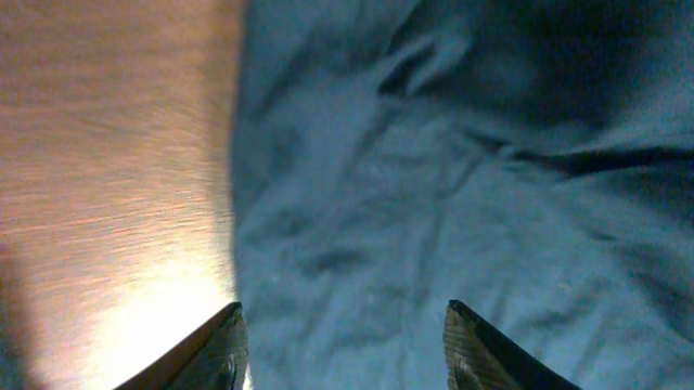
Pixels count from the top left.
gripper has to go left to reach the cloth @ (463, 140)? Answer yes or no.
No.

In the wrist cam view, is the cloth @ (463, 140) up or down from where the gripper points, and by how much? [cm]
Around 2.8 cm up, I think.

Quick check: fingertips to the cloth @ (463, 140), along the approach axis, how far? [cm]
7.1 cm or so.

